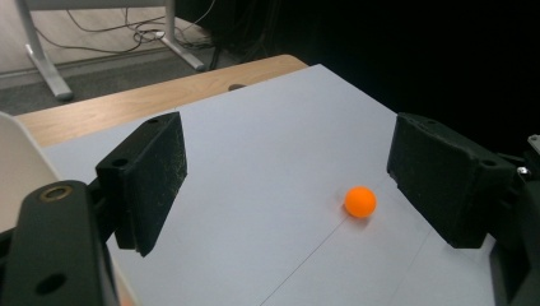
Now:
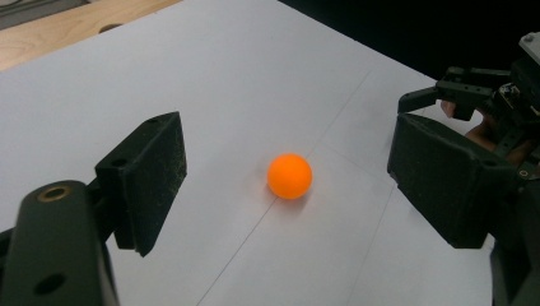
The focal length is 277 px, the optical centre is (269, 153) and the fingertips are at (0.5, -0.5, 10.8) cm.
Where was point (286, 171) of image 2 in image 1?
[358, 197]
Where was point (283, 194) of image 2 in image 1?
[354, 213]
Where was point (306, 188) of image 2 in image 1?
[371, 210]
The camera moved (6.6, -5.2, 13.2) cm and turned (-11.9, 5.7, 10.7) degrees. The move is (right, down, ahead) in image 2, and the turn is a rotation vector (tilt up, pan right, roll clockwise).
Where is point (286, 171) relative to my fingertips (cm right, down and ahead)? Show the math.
In image 1: (358, 197)
Lens distortion: small
Corrected for the turn = (358, 197) rotated by (11.9, -5.7, -10.7) degrees = (329, 125)
Shift in y = 125 - 171 = -46 px
Pixels from centre = 125 - 153 = -28 px
Depth = (focal length * move down - pixels from centre * move ahead) / shift = (277 * (-5.2) - (-28) * 13.2) / (-46) = (-1440.4 - (-369.6)) / (-46) = -1070.8 / (-46) = 23.3 cm
Right of the camera = (x - centre x) * depth / focal length = (286 - 269) * 23.3 / 277 = 1.4 cm
Down from the camera = (y - centre y) * depth / focal length = (171 - 153) * 23.3 / 277 = 1.5 cm
From the fingertips = (right, down, depth) - fingertips = (1.4, 1.5, 23.3) - (0.5, -0.5, 10.8) = (0.9, 2.0, 12.5) cm
Between the fingers? no
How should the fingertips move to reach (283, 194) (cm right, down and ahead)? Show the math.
In image 1: (354, 213)
Lens distortion: small
Corrected for the turn = (354, 213) rotated by (11.9, -5.7, -10.7) degrees = (327, 141)
Shift in y = 141 - 194 = -53 px
Pixels from centre = 141 - 153 = -12 px
Depth = (focal length * move down - pixels from centre * move ahead) / shift = (277 * (-5.2) - (-12) * 13.2) / (-53) = (-1440.4 - (-158.4)) / (-53) = -1282 / (-53) = 24.2 cm
Right of the camera = (x - centre x) * depth / focal length = (283 - 269) * 24.2 / 277 = 1.2 cm
Down from the camera = (y - centre y) * depth / focal length = (194 - 153) * 24.2 / 277 = 3.6 cm
From the fingertips = (right, down, depth) - fingertips = (1.2, 3.6, 24.2) - (0.5, -0.5, 10.8) = (0.7, 4.1, 13.4) cm
Between the fingers? no
